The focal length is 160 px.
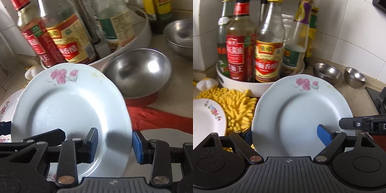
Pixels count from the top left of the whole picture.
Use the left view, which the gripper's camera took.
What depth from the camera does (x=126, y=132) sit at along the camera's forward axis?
0.445 feet

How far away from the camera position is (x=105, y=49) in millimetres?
388

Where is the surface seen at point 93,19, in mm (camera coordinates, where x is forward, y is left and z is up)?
(369, 10, 189)

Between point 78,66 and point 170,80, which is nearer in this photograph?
point 78,66

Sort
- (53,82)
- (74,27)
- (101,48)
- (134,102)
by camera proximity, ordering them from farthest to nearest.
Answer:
(101,48)
(74,27)
(134,102)
(53,82)

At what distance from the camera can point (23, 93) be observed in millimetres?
194

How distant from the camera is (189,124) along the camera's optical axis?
0.21 meters

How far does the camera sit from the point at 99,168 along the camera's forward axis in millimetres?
140

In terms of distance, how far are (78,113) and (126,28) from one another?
0.652 feet

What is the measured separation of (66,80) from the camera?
0.18 meters

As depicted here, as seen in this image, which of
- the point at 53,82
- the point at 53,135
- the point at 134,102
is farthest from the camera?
the point at 134,102

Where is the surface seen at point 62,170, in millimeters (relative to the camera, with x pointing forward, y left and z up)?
(65, 16, -32)

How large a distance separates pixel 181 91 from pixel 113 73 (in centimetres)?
12.4

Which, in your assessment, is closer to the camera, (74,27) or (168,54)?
(74,27)

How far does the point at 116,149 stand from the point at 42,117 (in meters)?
0.10

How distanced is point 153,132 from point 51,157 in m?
0.16

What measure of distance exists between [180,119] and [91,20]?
30.7cm

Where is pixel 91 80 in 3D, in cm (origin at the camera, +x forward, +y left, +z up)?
(16.4, 0.5, 1.6)

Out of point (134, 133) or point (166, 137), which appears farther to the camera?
point (166, 137)

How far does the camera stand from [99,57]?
33.7 cm

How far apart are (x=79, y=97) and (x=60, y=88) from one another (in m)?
0.03

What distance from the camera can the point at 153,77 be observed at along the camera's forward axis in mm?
258

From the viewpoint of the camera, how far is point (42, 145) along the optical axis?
3.52 inches
